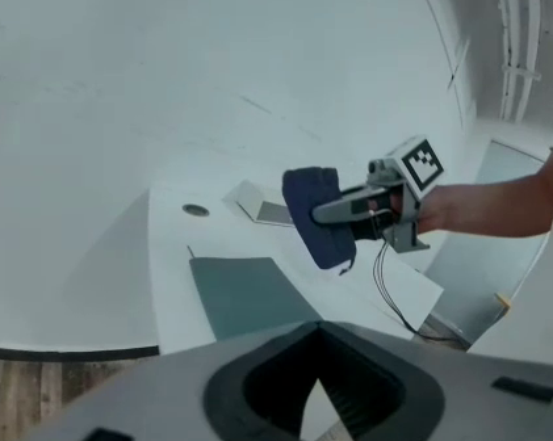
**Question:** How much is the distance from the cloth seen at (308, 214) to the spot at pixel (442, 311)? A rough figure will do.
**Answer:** 3.26 meters

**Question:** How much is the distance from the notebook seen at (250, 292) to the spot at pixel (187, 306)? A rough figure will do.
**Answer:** 0.09 meters

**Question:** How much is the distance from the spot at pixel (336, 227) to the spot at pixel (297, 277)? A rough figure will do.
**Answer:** 0.17 meters

